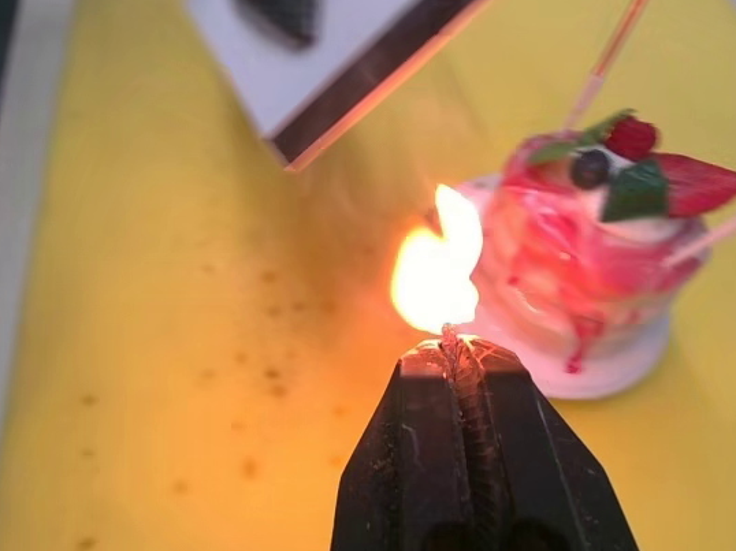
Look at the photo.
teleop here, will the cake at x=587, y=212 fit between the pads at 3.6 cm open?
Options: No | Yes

No

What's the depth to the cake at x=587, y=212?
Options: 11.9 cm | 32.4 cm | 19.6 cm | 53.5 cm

19.6 cm

